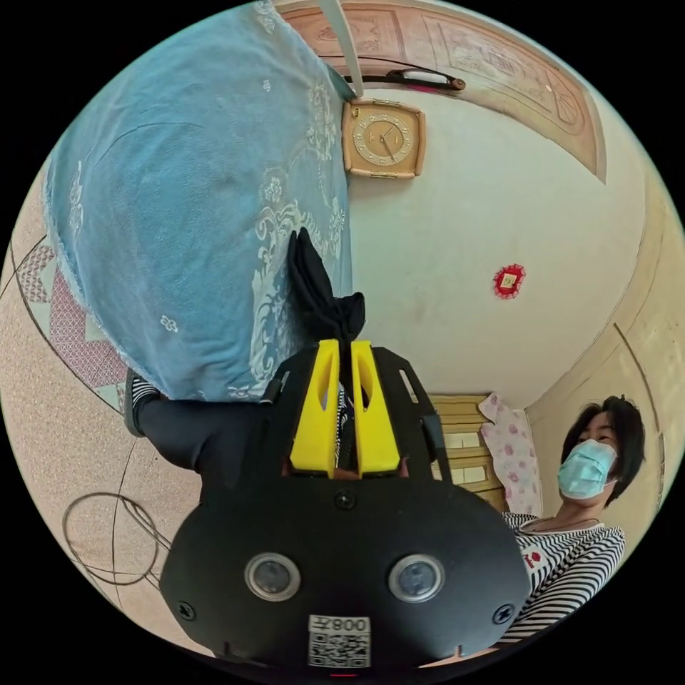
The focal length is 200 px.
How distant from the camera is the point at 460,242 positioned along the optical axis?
95.0 cm

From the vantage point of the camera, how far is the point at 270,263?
0.26 m

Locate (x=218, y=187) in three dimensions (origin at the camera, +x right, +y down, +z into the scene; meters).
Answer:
(-0.116, -0.148, 0.126)

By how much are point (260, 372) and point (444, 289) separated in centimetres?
128.4

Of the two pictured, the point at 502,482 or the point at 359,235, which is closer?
the point at 359,235

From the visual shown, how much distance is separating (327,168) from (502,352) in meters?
1.95

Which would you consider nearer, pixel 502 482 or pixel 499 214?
pixel 499 214

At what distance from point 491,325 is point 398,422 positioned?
1708mm

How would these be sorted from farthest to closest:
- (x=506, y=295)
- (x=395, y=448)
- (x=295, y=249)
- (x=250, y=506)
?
(x=506, y=295) > (x=295, y=249) > (x=395, y=448) > (x=250, y=506)

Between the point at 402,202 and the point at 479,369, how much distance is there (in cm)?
167.6

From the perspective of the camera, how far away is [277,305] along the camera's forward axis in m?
0.29

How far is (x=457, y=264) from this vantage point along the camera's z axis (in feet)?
3.44

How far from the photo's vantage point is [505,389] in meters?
1.97

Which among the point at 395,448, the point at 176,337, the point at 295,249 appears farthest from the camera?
the point at 295,249

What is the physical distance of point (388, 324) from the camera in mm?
1478

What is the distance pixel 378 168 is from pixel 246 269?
0.91 metres

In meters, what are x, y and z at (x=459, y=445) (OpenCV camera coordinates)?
(1.172, 1.000, 1.717)

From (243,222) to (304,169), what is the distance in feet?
0.87

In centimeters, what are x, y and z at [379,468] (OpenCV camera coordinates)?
(1.2, 4.1, 6.0)

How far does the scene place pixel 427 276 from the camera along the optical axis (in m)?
1.15

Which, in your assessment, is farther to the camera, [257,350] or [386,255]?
[386,255]

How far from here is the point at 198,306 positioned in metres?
0.16

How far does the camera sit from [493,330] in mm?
1361
